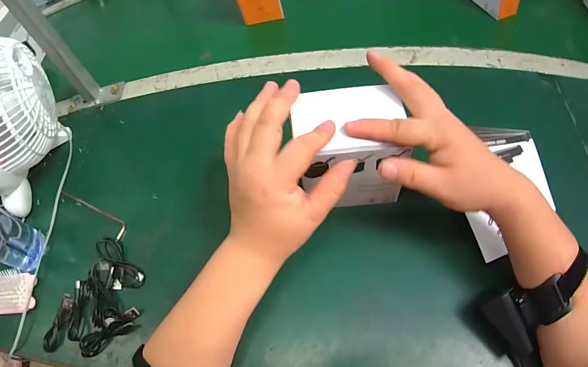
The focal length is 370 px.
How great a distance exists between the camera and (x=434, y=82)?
1.528ft

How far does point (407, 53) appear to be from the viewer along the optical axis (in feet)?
1.597

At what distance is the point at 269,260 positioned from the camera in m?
0.290

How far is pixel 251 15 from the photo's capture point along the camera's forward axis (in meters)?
0.546

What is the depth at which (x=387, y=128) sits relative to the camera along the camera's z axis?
10.87 inches

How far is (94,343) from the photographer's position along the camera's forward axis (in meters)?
0.325

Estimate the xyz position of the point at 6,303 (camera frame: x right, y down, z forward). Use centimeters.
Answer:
(-36.7, 15.1, 34.5)

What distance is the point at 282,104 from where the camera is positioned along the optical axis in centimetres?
28.5

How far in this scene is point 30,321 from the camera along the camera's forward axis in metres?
0.353

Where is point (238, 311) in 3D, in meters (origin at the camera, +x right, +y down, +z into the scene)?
(-0.044, 0.105, 0.285)

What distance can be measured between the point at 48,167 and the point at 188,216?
0.269 meters

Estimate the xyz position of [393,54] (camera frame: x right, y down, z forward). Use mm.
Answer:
(148, -185, 490)

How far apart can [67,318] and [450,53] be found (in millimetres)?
621

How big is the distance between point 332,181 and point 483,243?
185 millimetres

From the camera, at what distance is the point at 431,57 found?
47.7 centimetres
